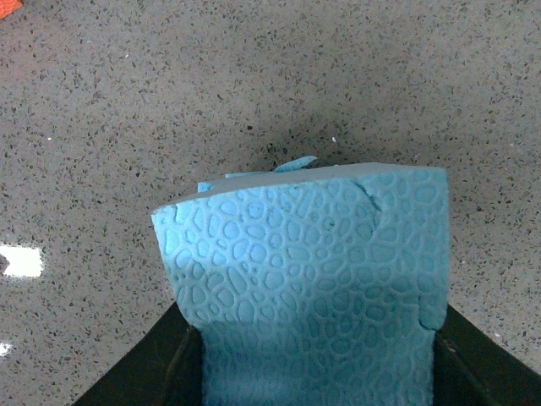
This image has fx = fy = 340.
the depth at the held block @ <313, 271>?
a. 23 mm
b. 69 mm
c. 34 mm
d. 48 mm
b. 69 mm
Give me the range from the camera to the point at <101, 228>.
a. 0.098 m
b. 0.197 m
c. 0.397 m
b. 0.197 m
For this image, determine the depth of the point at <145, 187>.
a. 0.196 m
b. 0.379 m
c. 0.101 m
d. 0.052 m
a. 0.196 m
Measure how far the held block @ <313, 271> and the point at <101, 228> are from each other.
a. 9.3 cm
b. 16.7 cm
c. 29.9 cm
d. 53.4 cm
b. 16.7 cm
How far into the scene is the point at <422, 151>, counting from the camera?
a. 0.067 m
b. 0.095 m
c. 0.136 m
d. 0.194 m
d. 0.194 m
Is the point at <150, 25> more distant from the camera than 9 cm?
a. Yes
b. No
a. Yes
